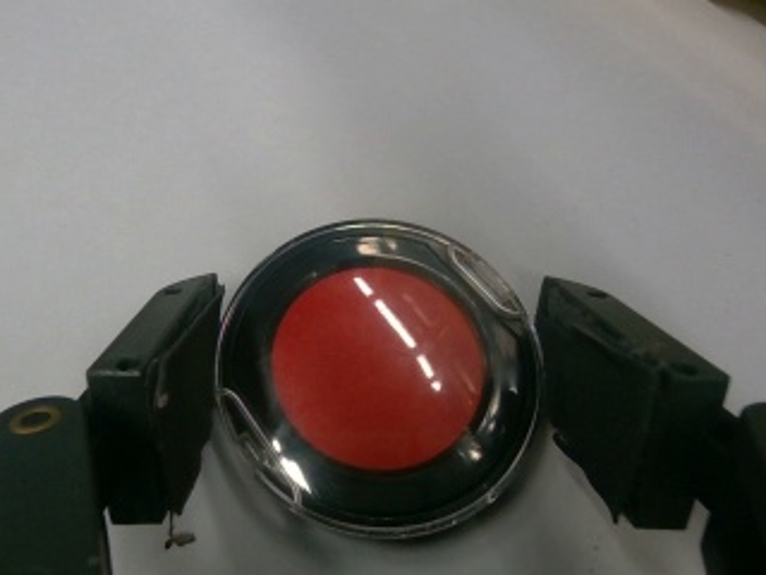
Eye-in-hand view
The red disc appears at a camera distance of 0.09 m.
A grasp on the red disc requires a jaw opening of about 0.03 m.
